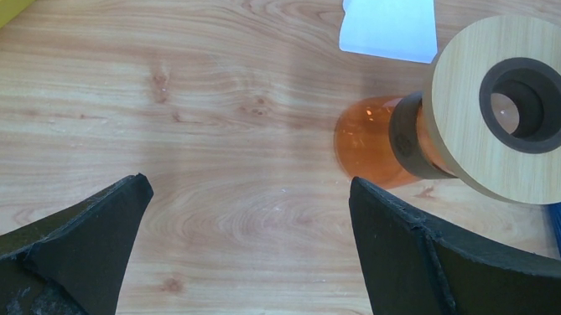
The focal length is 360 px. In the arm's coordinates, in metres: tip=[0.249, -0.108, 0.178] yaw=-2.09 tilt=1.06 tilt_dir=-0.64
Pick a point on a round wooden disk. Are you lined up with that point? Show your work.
Round wooden disk: pixel (516, 176)
Spot straight below the gripper: (200, 191)
Error right in the image ≈ 0.168 m
Error up in the image ≈ 0.010 m
Image right, in the arm's axes = (cos(yaw), sin(yaw)) = (cos(-2.09), sin(-2.09)) = (-0.496, -0.868)
Image up, in the arm's axes = (-sin(yaw), cos(yaw)) = (0.868, -0.496)
Move = error right × image right + error up × image up = 0.168 × (-0.496, -0.868) + 0.010 × (0.868, -0.496) = (-0.075, -0.151) m
Target = tip + move = (0.249, -0.108) + (-0.075, -0.151) = (0.174, -0.259) m
Length of the move = √((-0.075)² + (-0.151)²) = 0.169 m
Lined up (within 0.02 m)? 0.169 ≥ 0.02, so no
